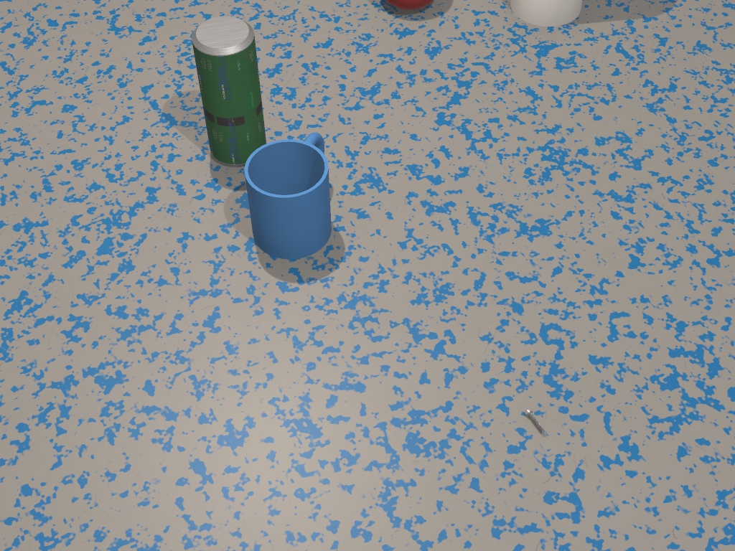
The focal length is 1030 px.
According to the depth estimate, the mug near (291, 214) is 84.6cm from the camera.
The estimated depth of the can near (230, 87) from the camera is 88.9cm.
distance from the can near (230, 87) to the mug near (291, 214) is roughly 13.2cm
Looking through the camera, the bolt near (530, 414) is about 78.0cm away.
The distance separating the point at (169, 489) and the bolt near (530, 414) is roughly 27.3cm.
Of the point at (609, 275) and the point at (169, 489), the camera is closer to the point at (169, 489).
